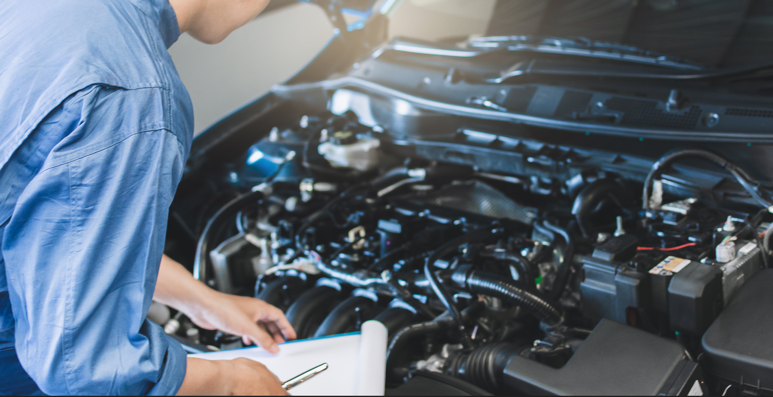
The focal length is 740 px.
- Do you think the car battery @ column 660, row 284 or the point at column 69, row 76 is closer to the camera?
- Looks like the point at column 69, row 76.
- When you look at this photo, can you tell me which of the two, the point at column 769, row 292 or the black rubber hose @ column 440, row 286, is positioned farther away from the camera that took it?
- The black rubber hose @ column 440, row 286 is more distant.
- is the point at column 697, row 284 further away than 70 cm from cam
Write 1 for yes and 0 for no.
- 1
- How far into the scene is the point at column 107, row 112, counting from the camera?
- Maybe 70.1 cm.
